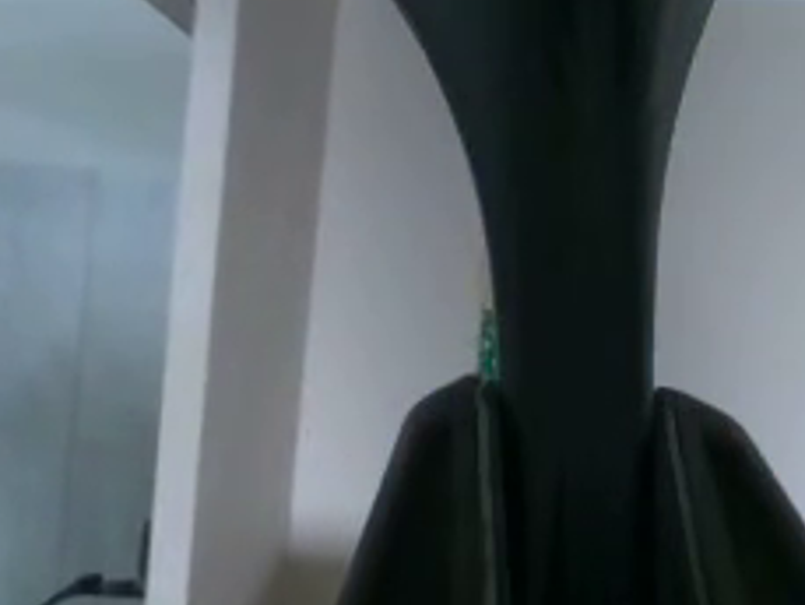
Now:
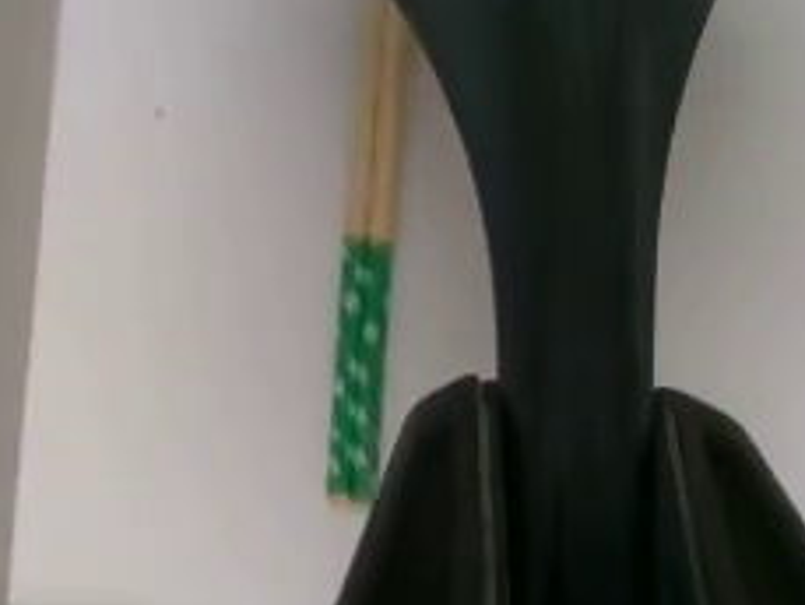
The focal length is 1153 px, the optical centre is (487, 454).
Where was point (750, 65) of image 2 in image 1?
[704, 213]
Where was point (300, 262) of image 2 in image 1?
[457, 321]
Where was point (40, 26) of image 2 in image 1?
[308, 191]
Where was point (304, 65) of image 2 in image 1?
[458, 212]
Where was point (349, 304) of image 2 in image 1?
[485, 344]
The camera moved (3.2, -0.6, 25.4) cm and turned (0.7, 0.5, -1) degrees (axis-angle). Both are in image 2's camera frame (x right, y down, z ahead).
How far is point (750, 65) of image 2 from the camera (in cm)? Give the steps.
Same point in image 1: (704, 213)
Lens distortion: small
Without the rotation = (704, 213) rotated by (-0.7, -0.5, 1) degrees = (697, 232)
Shift in y = 232 - 65 = 167 px
Pixels from centre = 232 - 454 = -222 px
Depth = (focal length * move down - pixels from centre * move ahead) / shift = (1153 * (-0.6) - (-222) * 25.4) / 167 = (-691.8 - (-5638.8)) / 167 = 4947 / 167 = 29.6 cm
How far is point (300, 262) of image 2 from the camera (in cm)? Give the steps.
Same point in image 1: (457, 321)
Lens distortion: small
Without the rotation = (457, 321) rotated by (-0.7, -0.5, 1) degrees = (449, 335)
Shift in x = 449 - 300 = 149 px
Pixels from centre = 449 - 487 = -38 px
Depth = (focal length * move right - pixels from centre * move ahead) / shift = (1153 * 3.2 - (-38) * 25.4) / 149 = (3689.6 - (-965.2)) / 149 = 4654.8 / 149 = 31.2 cm
